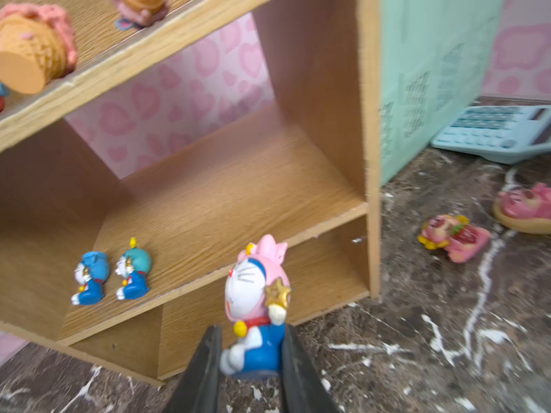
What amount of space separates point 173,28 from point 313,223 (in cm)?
15.3

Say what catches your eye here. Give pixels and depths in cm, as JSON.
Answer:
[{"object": "pink hood", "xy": [278, 270], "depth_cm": 9.7}]

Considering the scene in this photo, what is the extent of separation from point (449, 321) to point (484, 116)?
0.350 metres

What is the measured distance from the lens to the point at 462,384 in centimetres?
24.3

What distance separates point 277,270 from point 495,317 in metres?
0.300

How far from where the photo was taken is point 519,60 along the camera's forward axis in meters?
0.499

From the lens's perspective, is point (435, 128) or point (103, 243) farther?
point (435, 128)

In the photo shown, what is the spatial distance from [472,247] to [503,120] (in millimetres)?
253

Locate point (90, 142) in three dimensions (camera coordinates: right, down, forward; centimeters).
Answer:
(-36.5, -11.8, 42.0)

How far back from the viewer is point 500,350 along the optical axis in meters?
0.253

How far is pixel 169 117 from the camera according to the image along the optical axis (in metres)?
0.495

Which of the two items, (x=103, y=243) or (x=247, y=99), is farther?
(x=247, y=99)

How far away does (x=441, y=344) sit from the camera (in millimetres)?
267

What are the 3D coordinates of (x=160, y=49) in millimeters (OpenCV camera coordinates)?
(-50, -64, 95)

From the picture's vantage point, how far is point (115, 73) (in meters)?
0.095

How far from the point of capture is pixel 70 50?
134mm

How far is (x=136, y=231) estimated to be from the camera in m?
0.267

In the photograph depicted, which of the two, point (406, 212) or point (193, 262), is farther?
point (406, 212)
